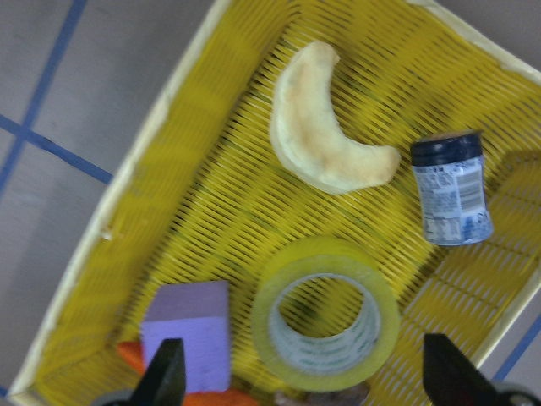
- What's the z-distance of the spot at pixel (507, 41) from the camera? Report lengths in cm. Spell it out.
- thirty centimetres
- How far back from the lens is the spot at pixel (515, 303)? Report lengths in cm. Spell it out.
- twenty-six centimetres
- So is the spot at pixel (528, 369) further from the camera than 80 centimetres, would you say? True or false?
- false
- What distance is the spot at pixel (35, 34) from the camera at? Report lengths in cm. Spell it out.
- thirty-one centimetres
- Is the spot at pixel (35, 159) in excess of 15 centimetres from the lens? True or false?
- true
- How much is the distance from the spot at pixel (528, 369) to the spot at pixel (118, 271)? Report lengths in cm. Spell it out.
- thirty-seven centimetres
